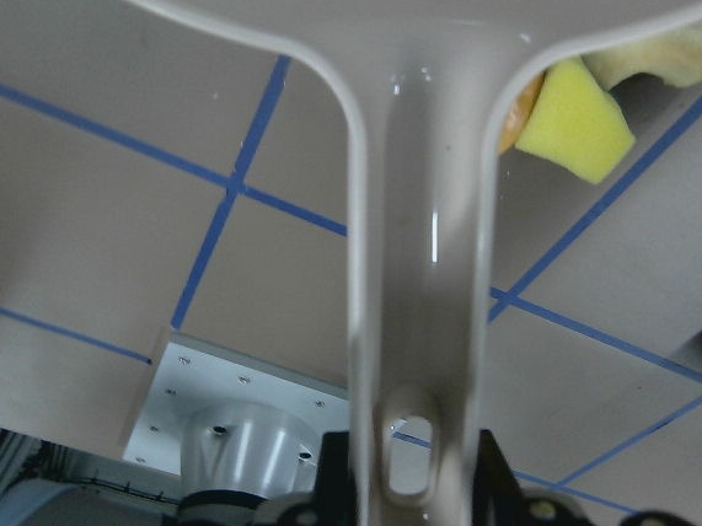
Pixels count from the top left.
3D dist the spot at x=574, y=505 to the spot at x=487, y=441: 1.3 inches
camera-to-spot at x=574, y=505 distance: 4.5 inches
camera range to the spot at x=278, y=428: 23.1 inches
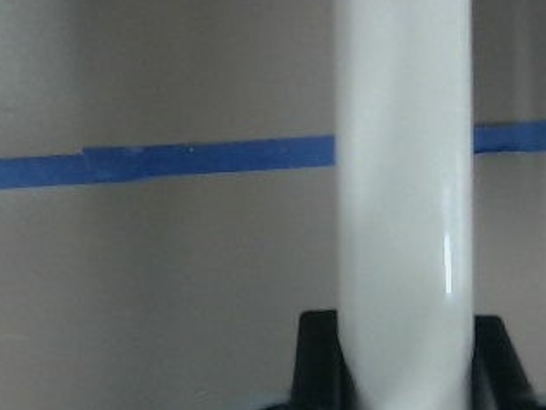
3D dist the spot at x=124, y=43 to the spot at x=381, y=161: 4.1 inches
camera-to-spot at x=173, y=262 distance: 9.8 inches
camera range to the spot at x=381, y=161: 5.3 inches
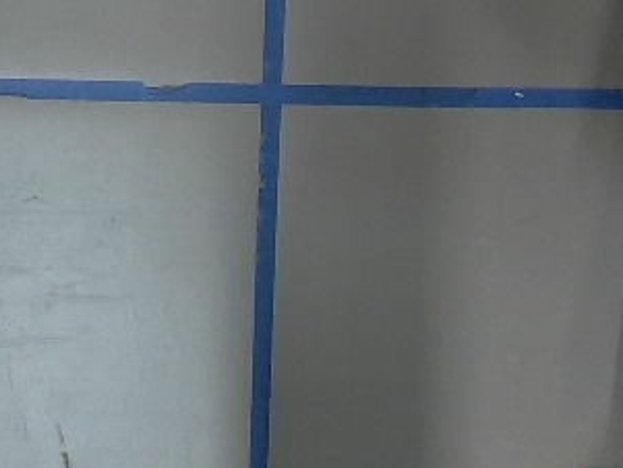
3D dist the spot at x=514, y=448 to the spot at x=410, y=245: 4.9 inches
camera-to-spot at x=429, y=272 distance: 19.8 inches
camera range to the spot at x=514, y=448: 20.5 inches
